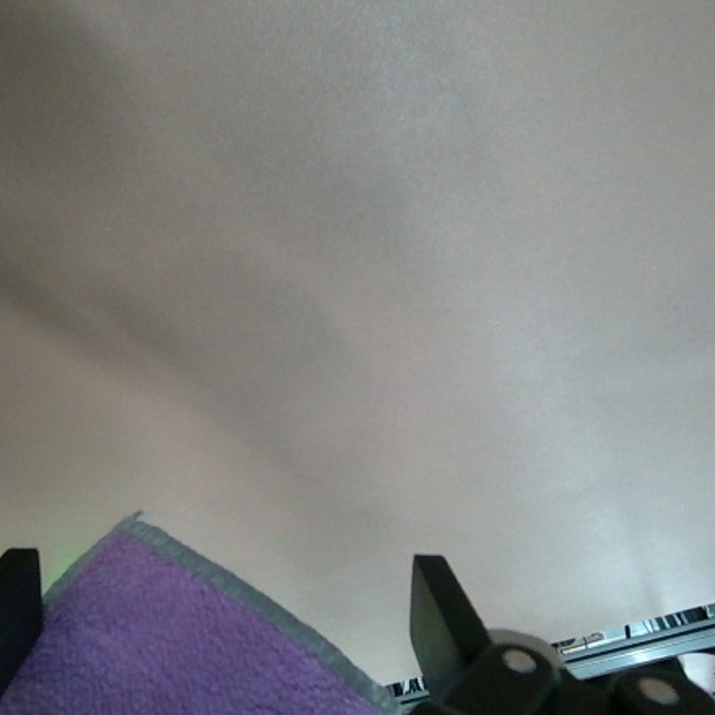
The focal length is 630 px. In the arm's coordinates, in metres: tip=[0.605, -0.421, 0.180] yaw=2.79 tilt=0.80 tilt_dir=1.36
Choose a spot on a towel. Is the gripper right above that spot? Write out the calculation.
Towel: pixel (158, 642)
Going straight down, the gripper lands at: (179, 177)
Offset right in the image ≈ -0.017 m
Offset up in the image ≈ 0.010 m (measured in the arm's xy plane; from this camera angle, the point appears below the landing spot)
Image right, in the arm's axes = (cos(yaw), sin(yaw)) = (cos(2.79), sin(2.79)) = (-0.939, 0.344)
Image up, in the arm's axes = (-sin(yaw), cos(yaw)) = (-0.344, -0.939)
Move = offset right × image right + offset up × image up = -0.017 × (-0.939, 0.344) + 0.010 × (-0.344, -0.939) = (0.013, -0.015) m
New position = tip + move = (0.605, -0.421) + (0.013, -0.015) = (0.618, -0.436) m
Distance to move = √(0.013² + (-0.015)²) = 0.01985 m
Lined up (within 0.02 m)? 0.01985 < 0.02, so yes
